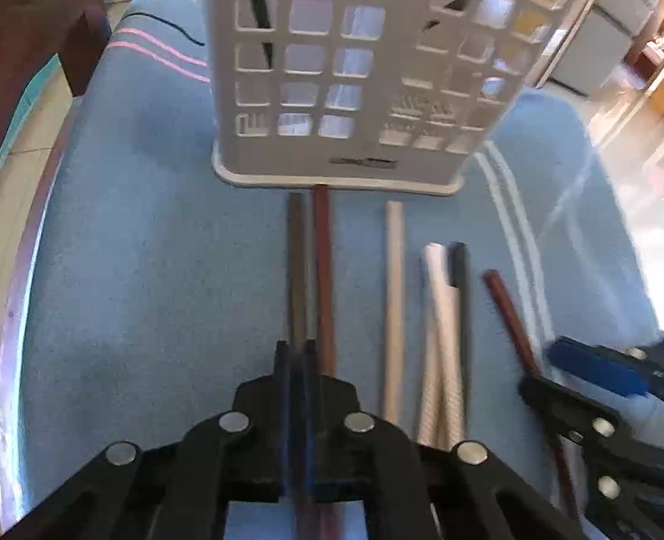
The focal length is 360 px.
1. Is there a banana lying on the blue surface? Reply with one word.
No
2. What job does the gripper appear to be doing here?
It appears to be picking up chopstick-like sticks, perhaps to sort them or put them in the basket.
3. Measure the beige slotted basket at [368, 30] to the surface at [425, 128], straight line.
about 5.6 cm
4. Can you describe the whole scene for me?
Several thin sticks that look like chopsticks, in dark brown, reddish brown and light tan, lie on a blue cloth-like surface with a few stripes. A pale basket with square openings stands behind them. Black gripper jaws reach in from the bottom, and another dark mechanical part with a blue piece is at the right.
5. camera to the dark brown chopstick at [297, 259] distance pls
about 15.2 cm
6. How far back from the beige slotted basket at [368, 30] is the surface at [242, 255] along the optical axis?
about 4.7 cm
